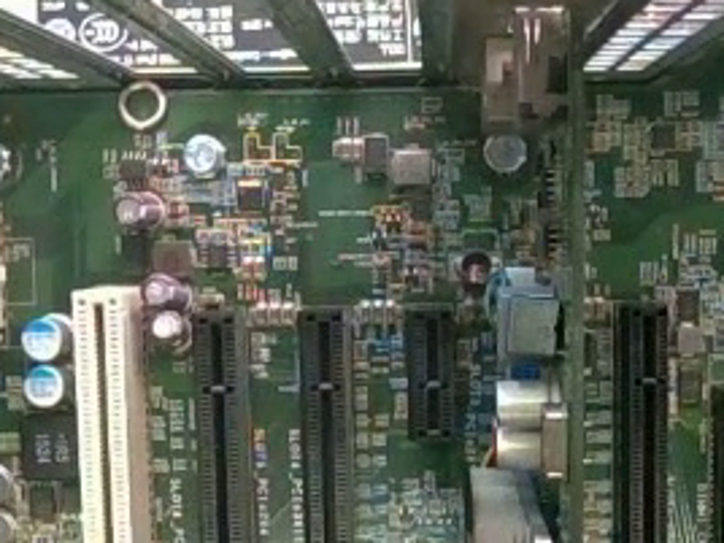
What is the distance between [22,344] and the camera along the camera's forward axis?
21.3 cm

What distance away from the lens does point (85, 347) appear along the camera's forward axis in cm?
20.2

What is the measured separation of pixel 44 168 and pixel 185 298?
0.123 ft

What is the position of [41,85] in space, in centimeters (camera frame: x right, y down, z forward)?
(-5.9, -3.5, 20.4)

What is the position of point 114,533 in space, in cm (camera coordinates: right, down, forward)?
(-4.7, 5.0, 20.5)

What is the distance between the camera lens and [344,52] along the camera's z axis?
0.177 metres

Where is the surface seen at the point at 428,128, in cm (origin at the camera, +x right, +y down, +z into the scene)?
(1.3, -2.8, 20.7)

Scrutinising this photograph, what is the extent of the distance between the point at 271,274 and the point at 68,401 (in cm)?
4.6

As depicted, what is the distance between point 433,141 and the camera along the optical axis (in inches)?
8.15

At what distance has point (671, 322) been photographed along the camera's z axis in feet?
0.668

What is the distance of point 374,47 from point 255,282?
5.1 cm

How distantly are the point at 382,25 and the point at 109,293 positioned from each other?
0.238 feet

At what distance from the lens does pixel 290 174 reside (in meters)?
0.209

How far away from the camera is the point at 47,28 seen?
0.156 metres

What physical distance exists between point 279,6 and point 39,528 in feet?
0.414

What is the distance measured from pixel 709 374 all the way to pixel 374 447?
6.8 centimetres

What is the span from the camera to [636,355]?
20.4 cm

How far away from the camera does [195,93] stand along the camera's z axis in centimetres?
20.9
